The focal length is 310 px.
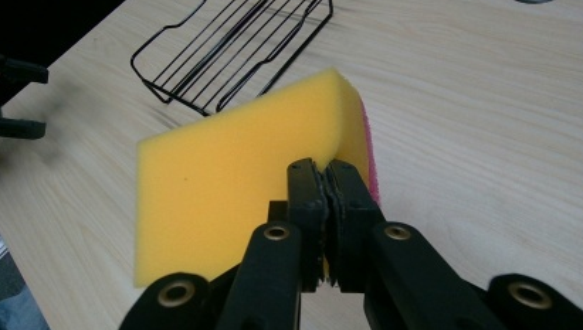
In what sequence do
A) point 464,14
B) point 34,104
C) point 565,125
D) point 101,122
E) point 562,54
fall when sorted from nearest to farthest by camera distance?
1. point 565,125
2. point 562,54
3. point 464,14
4. point 101,122
5. point 34,104

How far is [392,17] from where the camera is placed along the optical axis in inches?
13.10

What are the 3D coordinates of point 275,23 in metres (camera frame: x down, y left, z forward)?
(-0.176, 0.019, 0.382)

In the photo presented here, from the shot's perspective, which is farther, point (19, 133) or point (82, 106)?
point (82, 106)

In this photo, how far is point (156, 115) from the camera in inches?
14.13

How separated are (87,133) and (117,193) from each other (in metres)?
0.12

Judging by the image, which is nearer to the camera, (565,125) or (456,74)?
(565,125)

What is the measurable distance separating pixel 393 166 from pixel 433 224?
0.06m

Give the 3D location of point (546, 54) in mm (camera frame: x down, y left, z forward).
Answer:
(-95, -219, 262)

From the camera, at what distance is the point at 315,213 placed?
0.08 meters

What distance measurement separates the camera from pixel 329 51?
333 mm

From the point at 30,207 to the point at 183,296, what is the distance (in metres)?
0.40

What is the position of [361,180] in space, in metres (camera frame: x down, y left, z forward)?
(0.005, -0.020, 0.090)

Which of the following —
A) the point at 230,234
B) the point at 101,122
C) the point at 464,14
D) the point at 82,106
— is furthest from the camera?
the point at 82,106

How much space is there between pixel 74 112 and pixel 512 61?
0.50m

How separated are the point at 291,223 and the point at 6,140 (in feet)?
1.70

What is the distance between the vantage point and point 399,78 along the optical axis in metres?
0.29

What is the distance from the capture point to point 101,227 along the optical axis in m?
0.30

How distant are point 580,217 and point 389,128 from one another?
0.14 meters

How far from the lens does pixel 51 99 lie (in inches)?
17.27

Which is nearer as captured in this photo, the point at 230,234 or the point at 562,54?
the point at 230,234

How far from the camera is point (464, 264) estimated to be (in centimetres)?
20.3

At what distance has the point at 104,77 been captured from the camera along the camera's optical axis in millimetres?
428
